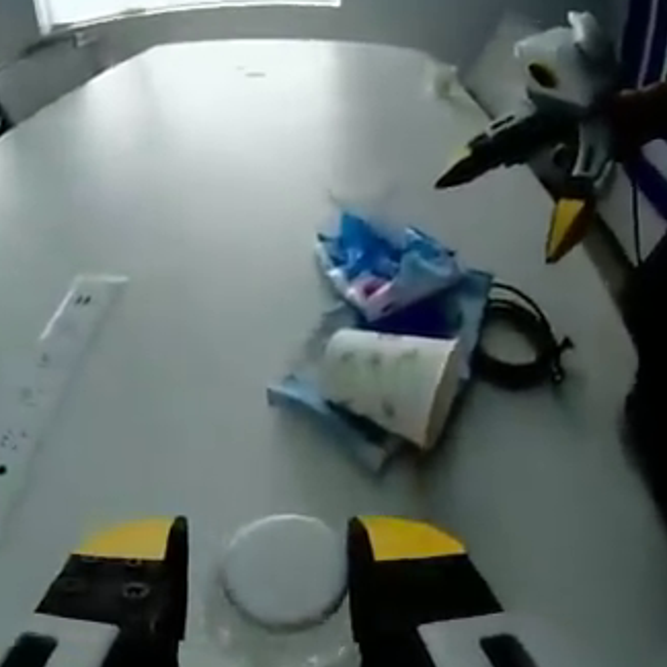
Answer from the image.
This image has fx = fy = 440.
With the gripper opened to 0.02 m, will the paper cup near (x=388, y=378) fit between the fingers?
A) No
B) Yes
A
